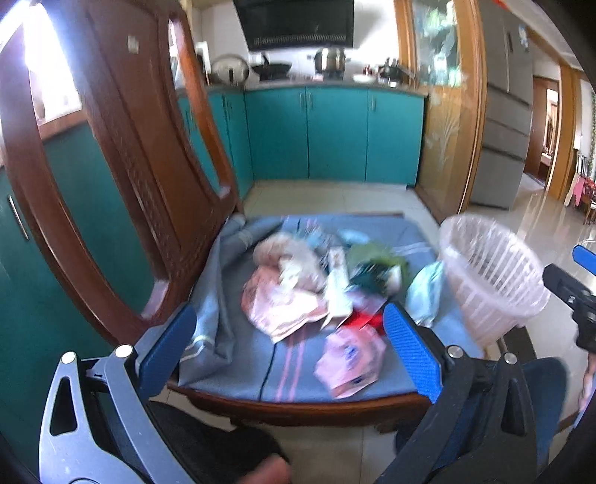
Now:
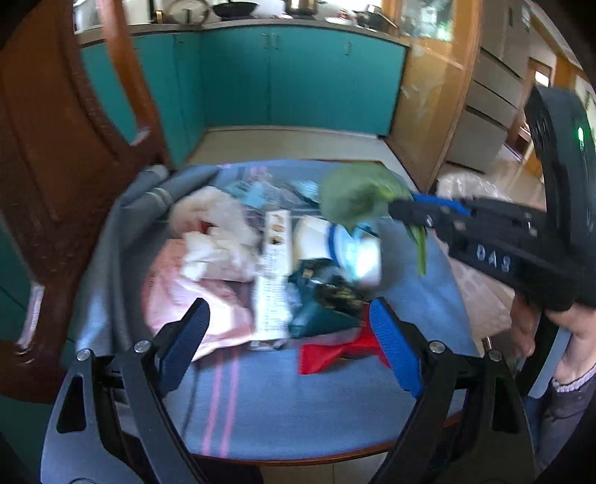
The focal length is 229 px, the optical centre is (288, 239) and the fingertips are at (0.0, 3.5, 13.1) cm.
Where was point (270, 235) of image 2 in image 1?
[332, 263]
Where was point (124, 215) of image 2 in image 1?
[222, 248]
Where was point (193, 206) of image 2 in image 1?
[273, 244]
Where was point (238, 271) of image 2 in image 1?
[313, 284]
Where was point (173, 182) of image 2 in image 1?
[251, 229]
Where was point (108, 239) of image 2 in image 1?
[214, 262]
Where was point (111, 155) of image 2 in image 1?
[209, 203]
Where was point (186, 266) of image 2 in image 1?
[283, 279]
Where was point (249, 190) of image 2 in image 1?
[308, 235]
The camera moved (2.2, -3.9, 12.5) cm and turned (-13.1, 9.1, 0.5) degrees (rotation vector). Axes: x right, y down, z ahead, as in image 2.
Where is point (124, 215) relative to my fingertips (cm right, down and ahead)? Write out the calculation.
Same point in image 1: (222, 248)
Lens distortion: too large to triangulate
Depth ≈ 21.0 cm
Right of the camera ≈ -18.5 cm
Down from the camera ≈ -2.7 cm
Offset = (right, down, depth) − fingertips = (-18.5, -2.7, 21.0) − (0.0, 3.5, 13.1) = (-18.5, -6.2, 7.9) cm
Would the fingertips close on that exact spot? no
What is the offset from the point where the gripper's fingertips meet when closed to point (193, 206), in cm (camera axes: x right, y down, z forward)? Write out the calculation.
Same point in image 1: (273, 244)
Lens distortion: too large to triangulate
Depth ≈ 23.1 cm
Right of the camera ≈ -10.3 cm
Down from the camera ≈ -3.6 cm
Offset = (right, down, depth) − fingertips = (-10.3, -3.6, 23.1) − (0.0, 3.5, 13.1) = (-10.3, -7.1, 10.0) cm
Would the fingertips close on that exact spot? no
